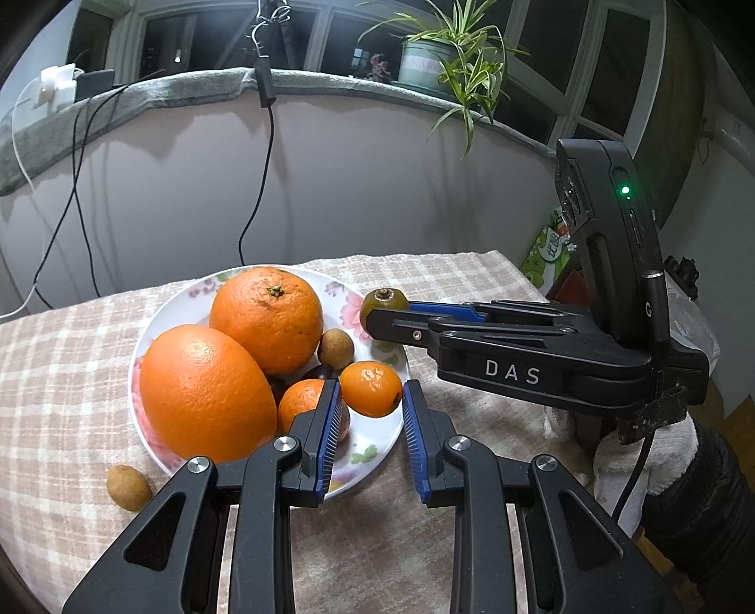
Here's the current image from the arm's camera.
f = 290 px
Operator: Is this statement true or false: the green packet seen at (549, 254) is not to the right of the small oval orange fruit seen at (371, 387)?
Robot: false
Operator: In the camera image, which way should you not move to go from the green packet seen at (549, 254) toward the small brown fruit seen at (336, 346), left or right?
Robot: right
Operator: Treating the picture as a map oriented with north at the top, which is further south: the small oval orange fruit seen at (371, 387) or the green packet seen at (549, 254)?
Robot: the small oval orange fruit
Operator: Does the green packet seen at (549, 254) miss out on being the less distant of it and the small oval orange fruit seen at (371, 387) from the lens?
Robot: yes
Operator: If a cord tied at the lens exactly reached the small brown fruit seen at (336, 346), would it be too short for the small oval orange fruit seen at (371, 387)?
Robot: no
